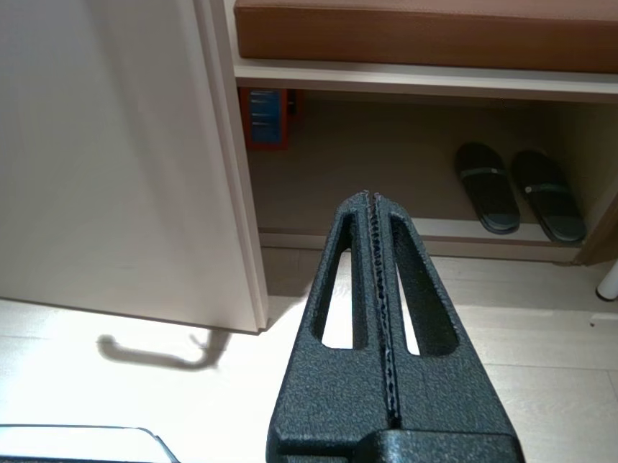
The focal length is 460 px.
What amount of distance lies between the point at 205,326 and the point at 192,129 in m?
0.474

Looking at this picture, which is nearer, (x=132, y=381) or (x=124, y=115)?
(x=124, y=115)

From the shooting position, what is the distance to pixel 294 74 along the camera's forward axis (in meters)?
0.739

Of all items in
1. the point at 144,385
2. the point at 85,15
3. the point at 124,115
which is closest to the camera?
the point at 85,15

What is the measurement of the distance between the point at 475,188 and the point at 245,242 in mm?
583

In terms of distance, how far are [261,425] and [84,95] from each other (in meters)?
0.577

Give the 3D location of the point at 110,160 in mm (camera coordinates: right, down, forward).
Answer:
(-264, -94, 624)

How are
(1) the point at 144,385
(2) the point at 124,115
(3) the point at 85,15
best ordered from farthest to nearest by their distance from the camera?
(1) the point at 144,385, (2) the point at 124,115, (3) the point at 85,15

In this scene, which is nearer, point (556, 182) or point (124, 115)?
point (124, 115)

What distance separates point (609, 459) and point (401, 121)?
0.856 m

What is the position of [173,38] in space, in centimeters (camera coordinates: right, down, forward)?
(-13.9, -19.9, 48.3)

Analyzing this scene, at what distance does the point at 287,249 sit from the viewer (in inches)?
40.67

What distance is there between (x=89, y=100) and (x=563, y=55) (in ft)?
2.267

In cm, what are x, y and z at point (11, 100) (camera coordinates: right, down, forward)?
(-36.4, -16.0, 57.7)

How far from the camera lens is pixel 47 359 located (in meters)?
0.878

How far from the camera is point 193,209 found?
0.668 metres

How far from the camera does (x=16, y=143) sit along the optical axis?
631mm

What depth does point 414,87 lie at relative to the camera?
723 mm

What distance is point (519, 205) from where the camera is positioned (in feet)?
3.327

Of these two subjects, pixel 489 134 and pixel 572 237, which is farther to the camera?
pixel 489 134

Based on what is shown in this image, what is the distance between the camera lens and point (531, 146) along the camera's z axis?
1.145 metres

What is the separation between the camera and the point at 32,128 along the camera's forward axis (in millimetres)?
606

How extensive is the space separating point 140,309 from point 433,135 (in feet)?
2.640
